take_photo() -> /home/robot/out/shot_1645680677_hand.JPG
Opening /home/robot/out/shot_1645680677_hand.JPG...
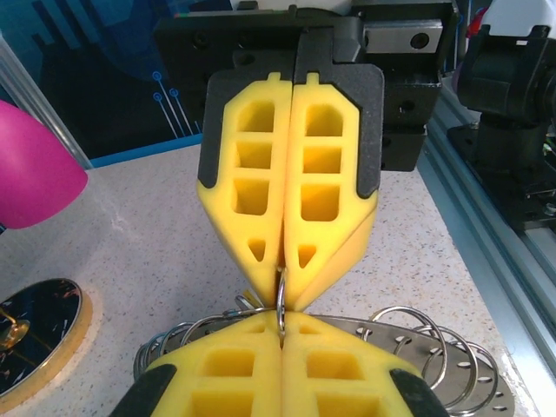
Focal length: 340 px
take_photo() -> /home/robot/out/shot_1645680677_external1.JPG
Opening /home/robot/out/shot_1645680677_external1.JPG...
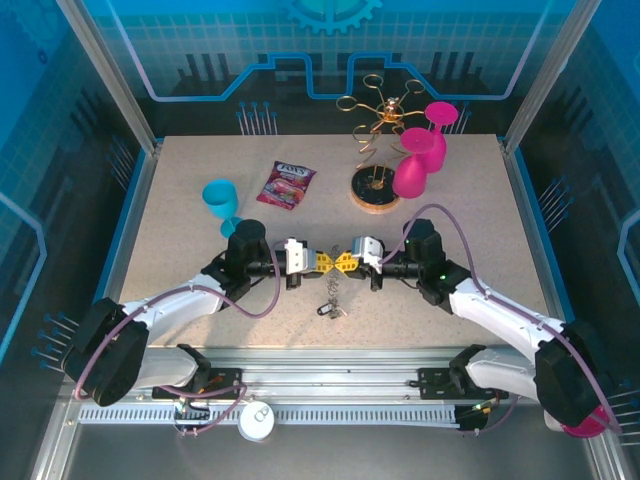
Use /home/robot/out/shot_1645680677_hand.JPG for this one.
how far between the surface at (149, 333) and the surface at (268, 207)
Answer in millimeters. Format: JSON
{"estimate_mm": 311}
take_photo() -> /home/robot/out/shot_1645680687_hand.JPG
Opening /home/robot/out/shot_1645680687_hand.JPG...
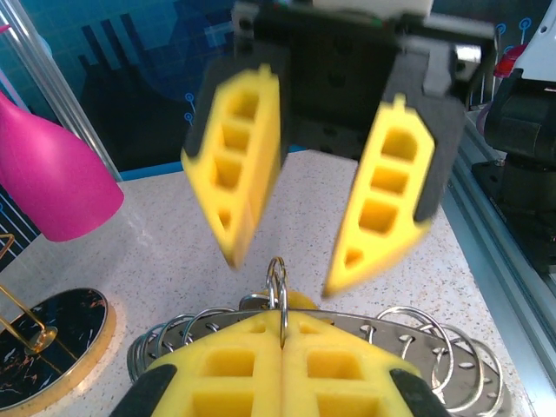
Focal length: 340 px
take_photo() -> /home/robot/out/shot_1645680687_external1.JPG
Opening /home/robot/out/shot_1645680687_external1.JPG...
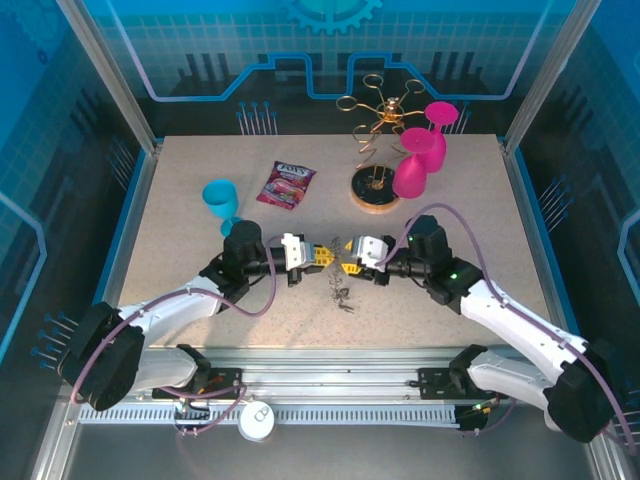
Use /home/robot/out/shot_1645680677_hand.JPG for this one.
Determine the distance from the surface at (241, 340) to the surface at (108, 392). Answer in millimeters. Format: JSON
{"estimate_mm": 306}
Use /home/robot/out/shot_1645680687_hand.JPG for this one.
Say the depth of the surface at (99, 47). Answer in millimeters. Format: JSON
{"estimate_mm": 652}
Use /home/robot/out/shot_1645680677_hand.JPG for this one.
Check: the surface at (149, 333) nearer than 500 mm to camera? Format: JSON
{"estimate": true}
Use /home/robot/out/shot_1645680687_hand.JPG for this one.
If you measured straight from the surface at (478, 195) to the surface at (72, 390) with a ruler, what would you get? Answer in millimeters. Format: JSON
{"estimate_mm": 516}
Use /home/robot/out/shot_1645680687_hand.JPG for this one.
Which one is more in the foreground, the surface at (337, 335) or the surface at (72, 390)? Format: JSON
{"estimate": "surface at (337, 335)"}
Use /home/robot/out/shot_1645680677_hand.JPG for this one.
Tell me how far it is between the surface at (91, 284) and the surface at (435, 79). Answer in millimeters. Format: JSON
{"estimate_mm": 448}
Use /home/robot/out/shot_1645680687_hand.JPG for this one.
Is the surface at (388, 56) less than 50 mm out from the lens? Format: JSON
{"estimate": false}
